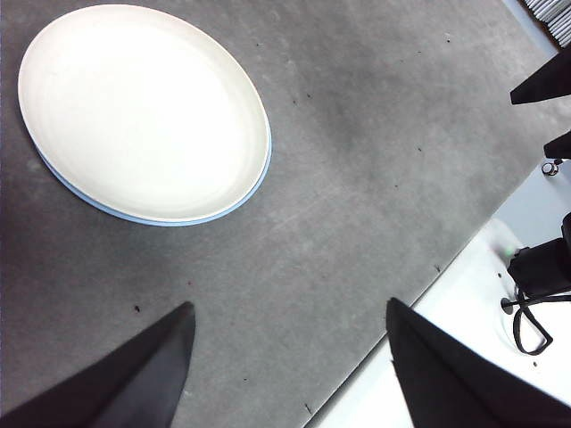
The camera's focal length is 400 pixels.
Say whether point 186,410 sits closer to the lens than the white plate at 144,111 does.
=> Yep.
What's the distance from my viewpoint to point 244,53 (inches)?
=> 17.9in.
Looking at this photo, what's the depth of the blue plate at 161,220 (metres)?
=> 0.323m.
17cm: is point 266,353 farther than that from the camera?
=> Yep.
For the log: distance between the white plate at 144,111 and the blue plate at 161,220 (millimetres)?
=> 111mm.
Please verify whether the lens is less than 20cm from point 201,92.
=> Nope.
